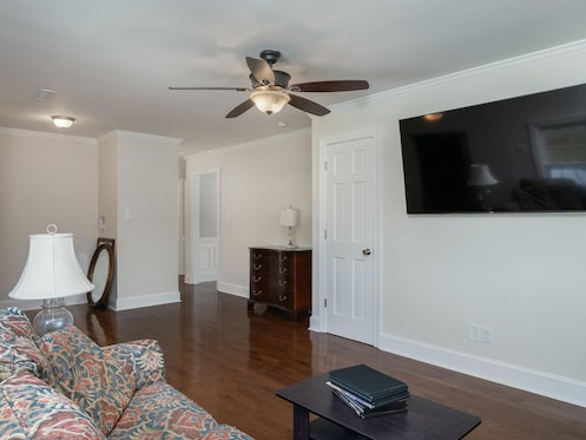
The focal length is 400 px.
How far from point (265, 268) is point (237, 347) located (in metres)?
1.55

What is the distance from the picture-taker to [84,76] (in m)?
3.28

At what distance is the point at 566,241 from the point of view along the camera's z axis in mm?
2937

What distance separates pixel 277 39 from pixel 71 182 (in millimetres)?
4402

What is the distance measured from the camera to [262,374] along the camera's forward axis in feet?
10.6

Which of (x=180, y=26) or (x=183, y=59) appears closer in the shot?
(x=180, y=26)

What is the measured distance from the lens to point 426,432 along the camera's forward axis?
1.60m

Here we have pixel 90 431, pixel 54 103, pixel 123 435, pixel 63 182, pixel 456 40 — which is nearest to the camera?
pixel 90 431

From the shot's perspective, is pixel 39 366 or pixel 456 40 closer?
pixel 39 366

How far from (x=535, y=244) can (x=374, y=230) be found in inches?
53.6

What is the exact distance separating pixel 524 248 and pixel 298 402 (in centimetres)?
222

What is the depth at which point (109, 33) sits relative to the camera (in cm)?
254

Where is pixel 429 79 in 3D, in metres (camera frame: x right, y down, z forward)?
(1.17, -1.21, 3.53)

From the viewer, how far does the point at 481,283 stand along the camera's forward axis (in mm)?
3317

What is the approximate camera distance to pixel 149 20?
2.38 meters

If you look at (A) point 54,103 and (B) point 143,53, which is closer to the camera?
(B) point 143,53

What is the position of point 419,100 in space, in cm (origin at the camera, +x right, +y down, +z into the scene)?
(112, -107, 367)

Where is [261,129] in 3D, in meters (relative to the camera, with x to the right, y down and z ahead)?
(-0.43, -1.22, 5.39)

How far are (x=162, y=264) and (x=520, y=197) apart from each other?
4572mm

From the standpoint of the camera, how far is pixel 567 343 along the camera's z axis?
2930mm

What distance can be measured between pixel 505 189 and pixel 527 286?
74 cm

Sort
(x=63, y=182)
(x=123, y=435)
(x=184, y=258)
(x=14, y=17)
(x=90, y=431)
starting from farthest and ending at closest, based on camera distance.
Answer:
(x=184, y=258), (x=63, y=182), (x=14, y=17), (x=123, y=435), (x=90, y=431)

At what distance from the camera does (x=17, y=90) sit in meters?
3.59
